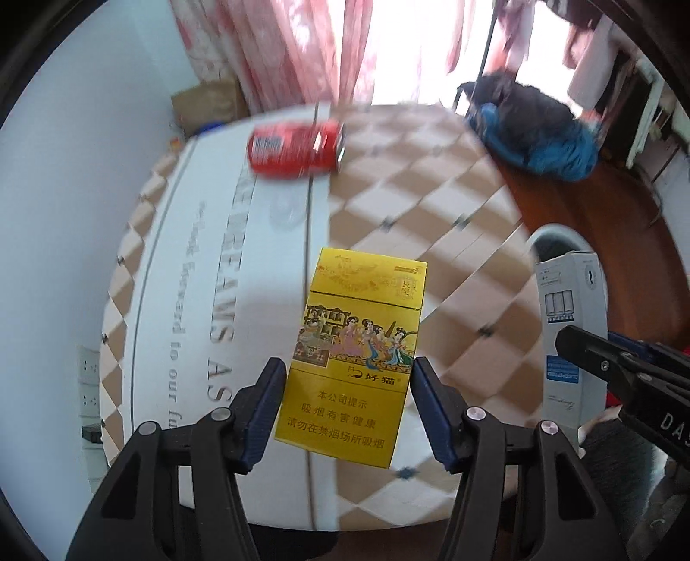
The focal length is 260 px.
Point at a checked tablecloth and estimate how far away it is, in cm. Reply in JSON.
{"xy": [431, 242], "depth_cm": 25.9}
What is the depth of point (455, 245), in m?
0.26
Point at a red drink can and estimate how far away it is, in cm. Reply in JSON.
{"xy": [297, 147], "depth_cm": 28.1}
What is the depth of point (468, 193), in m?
0.28
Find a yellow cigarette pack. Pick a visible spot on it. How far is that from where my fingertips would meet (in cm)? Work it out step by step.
Where the fingertips would meet: at (344, 362), depth ≈ 13.1 cm
Yellow cigarette pack: at (358, 358), depth ≈ 11.0 cm
Ahead = object depth - fingertip depth = 11.0 - 13.1 = -2.1 cm
Right of the fingertips ≈ 0.6 cm
Down from the fingertips ≈ -0.7 cm
Total distance = √(ahead² + right² + down²) = √((-2.1)² + 0.6² + (-0.7)²) = 2.3 cm
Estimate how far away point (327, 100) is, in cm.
80.0
